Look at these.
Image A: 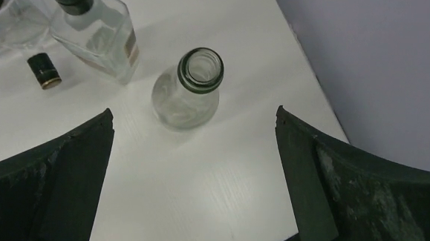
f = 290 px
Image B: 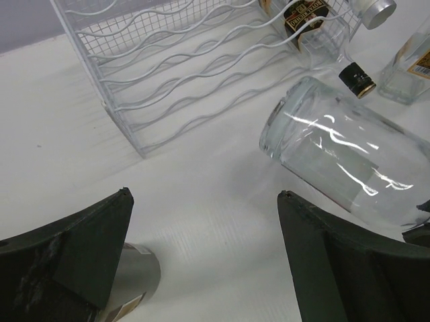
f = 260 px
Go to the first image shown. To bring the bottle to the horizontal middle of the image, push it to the right.
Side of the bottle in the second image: right.
